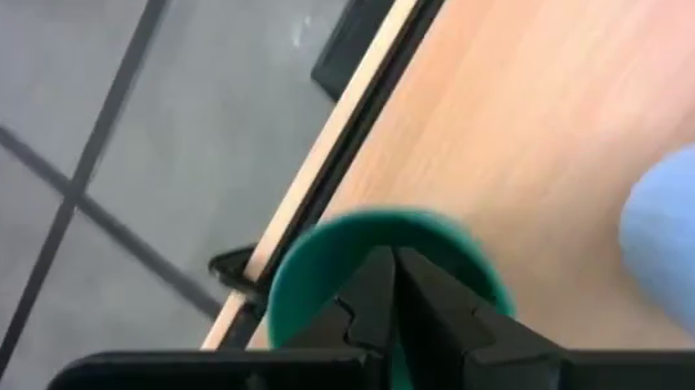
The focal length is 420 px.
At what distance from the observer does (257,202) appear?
1.354 metres

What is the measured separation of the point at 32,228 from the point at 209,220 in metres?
0.854

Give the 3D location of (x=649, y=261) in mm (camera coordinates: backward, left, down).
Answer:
(-146, -108, 24)

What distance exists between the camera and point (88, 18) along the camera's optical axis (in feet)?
5.052

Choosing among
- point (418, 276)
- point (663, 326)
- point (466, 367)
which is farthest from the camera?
point (663, 326)

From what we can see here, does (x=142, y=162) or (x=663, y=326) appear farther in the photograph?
(x=142, y=162)

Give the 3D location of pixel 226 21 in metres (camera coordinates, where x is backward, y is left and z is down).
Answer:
(-1.355, 0.394, -0.566)

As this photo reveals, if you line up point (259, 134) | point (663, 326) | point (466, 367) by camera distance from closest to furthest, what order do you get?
point (466, 367) < point (663, 326) < point (259, 134)

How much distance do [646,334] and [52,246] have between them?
6.494ft

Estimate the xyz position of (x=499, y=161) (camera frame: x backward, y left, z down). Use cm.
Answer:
(-20.6, -7.6, -1.7)

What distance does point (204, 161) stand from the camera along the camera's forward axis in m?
1.411

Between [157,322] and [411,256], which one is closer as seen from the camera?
[411,256]

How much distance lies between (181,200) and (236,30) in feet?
1.970

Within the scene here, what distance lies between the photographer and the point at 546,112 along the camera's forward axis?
0.651 ft

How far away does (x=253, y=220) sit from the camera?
1363 mm

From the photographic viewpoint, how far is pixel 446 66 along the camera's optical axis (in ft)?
0.694

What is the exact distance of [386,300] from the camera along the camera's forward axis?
74 mm

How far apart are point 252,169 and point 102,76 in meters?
0.712

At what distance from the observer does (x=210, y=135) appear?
139.6cm

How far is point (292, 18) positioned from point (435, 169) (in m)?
1.212

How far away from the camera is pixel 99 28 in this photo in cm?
152.5

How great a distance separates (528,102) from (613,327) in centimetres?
11.5

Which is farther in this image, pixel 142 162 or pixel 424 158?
pixel 142 162
